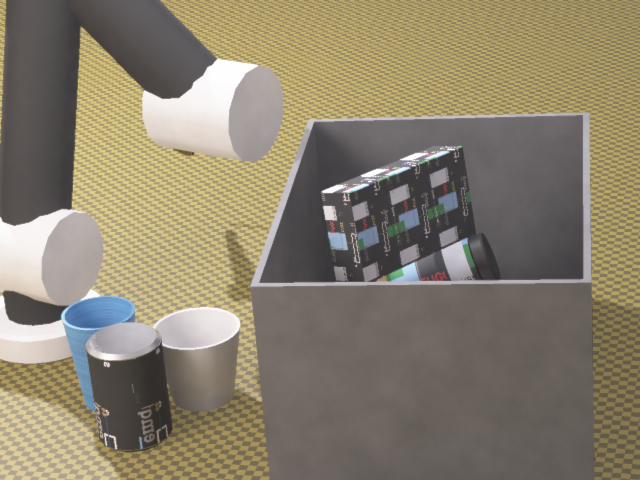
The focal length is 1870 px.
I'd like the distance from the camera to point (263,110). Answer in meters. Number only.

1.99

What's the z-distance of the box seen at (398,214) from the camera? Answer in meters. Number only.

1.81

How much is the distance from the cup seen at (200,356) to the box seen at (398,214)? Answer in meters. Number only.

0.25

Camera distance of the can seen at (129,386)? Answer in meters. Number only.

1.81

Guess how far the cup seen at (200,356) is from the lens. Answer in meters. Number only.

1.87

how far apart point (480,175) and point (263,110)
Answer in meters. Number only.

0.24

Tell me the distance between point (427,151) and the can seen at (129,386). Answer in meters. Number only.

0.38

